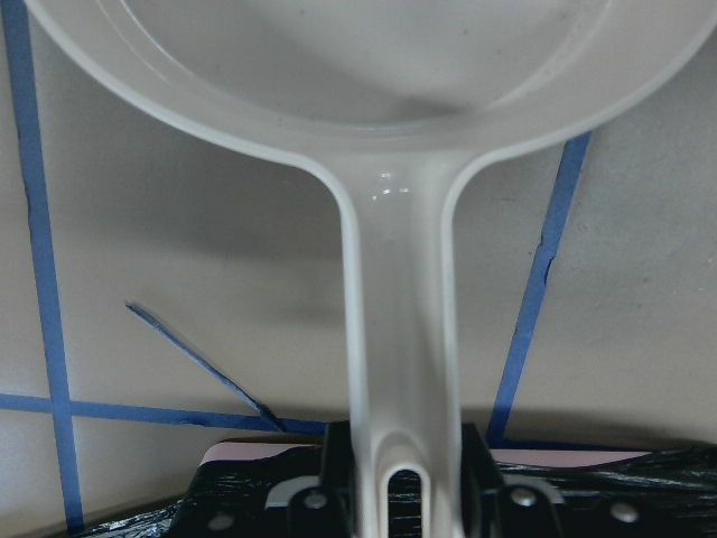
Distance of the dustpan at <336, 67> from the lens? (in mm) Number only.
193

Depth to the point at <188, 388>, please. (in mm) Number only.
272

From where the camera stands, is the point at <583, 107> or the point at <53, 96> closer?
point at <583, 107>

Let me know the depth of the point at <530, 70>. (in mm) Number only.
193

